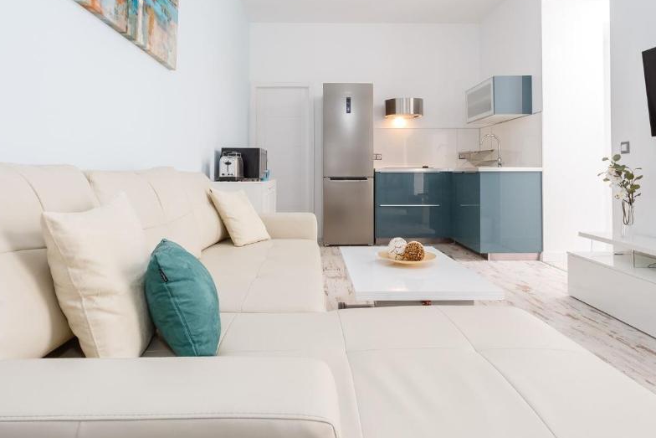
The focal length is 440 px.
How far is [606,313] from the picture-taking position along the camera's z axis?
273 centimetres

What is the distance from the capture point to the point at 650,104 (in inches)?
109

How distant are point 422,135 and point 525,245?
2083 millimetres

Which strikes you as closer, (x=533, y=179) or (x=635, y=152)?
(x=635, y=152)

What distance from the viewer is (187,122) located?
312cm

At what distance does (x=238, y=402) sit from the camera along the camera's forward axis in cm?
54

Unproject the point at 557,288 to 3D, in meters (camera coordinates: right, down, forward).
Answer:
(1.75, 0.53, 3.37)

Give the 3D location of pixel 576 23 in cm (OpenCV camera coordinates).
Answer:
(239, -187, 415)

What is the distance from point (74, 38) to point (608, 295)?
3.09m

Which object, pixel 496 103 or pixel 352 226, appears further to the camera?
pixel 352 226

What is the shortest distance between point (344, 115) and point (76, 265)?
4658mm

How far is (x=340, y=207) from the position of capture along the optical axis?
530 cm

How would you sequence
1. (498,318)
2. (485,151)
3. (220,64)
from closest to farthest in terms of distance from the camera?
(498,318) → (220,64) → (485,151)

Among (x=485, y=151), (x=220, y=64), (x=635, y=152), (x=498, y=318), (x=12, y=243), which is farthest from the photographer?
(x=485, y=151)

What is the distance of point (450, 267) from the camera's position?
6.76 feet

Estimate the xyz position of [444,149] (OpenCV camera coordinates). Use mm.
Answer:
(1548, -925, 5788)

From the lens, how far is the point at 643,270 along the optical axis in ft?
8.35

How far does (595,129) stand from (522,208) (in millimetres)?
1003

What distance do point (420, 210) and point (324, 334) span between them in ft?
14.1

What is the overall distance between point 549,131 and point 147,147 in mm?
3641

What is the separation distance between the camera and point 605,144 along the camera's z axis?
420cm

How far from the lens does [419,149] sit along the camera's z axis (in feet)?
19.0

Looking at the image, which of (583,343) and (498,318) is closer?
(498,318)
